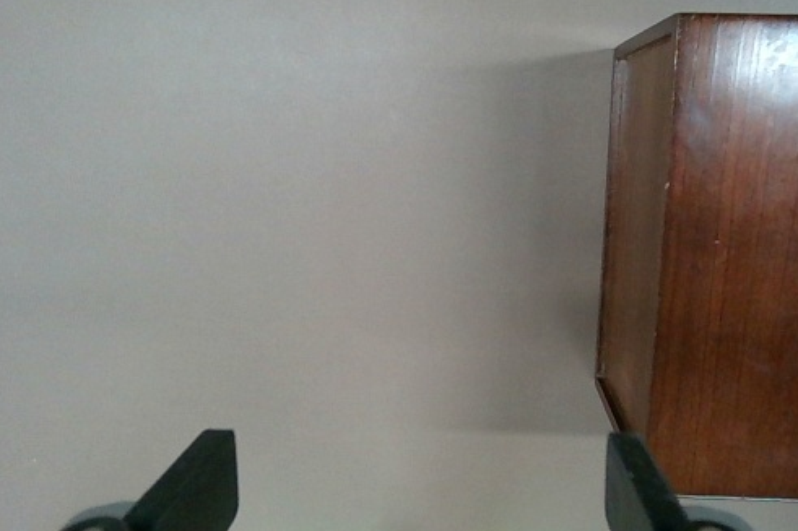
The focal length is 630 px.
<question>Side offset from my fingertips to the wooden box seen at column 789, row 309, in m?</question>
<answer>Right by 0.238 m.</answer>
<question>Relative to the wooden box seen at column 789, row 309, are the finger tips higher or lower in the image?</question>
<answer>Lower.</answer>
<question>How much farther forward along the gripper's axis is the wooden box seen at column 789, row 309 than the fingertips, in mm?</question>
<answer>Roughly 269 mm.</answer>
